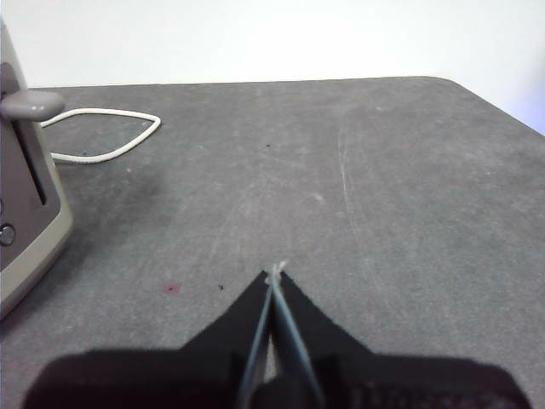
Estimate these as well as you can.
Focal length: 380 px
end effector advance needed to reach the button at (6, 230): 10.2 cm.
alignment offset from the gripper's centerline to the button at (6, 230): 16.9 cm to the left, 3.0 cm down.
